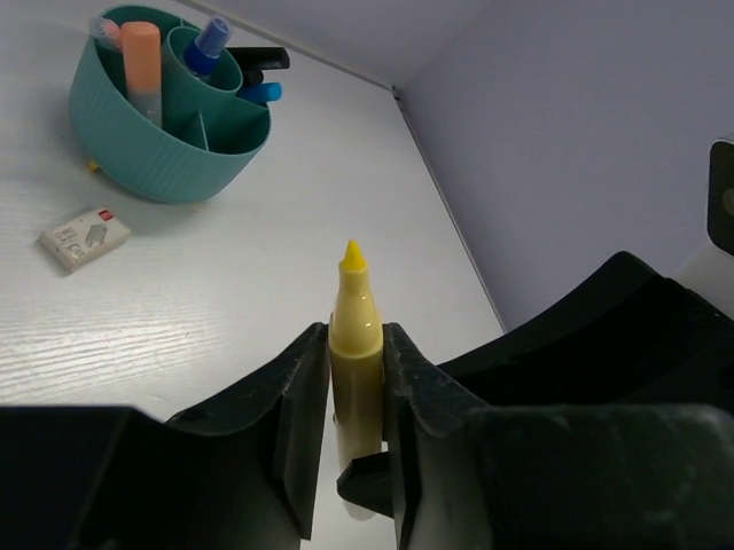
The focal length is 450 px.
State how much farther from the camera point (467, 152) is than point (139, 104).
Around 518 millimeters, I think.
Which is more close to camera, point (90, 222) or point (159, 203)?
Point (90, 222), it seems.
Determine the distance from point (467, 152) to point (159, 203).
About 599 millimeters, straight-line.
Less than 2000 millimeters from the camera: is that where point (543, 17) is?
Yes
whats closer to the camera point (130, 59) or point (407, 221)
Point (130, 59).
Let me check the distance from point (130, 59) to point (139, 104).
34 millimeters or so.
